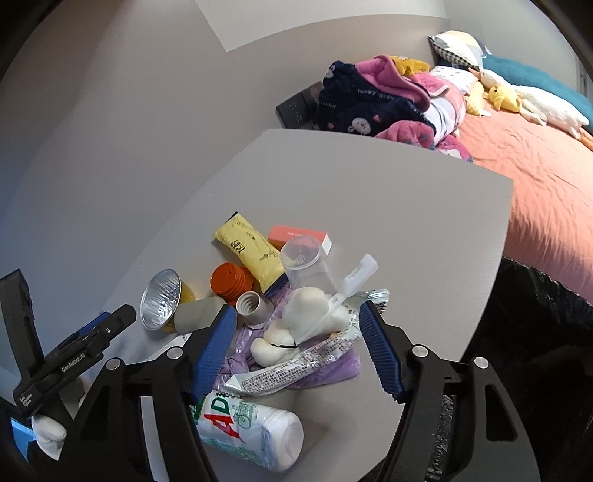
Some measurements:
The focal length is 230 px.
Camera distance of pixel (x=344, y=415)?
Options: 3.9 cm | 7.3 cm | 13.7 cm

13.7 cm

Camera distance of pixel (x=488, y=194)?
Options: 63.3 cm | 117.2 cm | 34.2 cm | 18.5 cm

18.5 cm

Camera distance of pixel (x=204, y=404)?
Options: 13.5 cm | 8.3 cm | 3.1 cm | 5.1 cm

13.5 cm

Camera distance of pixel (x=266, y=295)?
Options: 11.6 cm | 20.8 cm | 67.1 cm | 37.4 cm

20.8 cm

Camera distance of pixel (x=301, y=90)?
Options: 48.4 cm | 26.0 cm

48.4 cm

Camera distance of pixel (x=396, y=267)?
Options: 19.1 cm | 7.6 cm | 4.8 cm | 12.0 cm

19.1 cm

